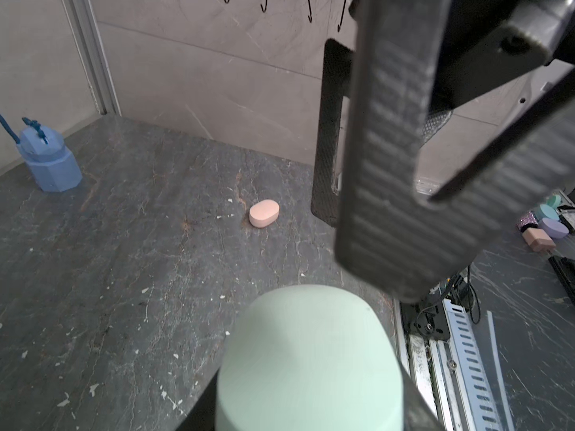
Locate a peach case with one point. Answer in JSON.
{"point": [263, 213]}
